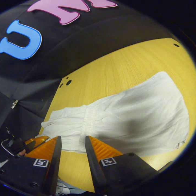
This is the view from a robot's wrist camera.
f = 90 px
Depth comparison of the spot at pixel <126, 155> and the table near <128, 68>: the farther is the table near <128, 68>.
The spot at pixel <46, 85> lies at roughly 69.2 centimeters from the camera.
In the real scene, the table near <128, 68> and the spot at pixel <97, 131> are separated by 32.6 centimeters, point to point.
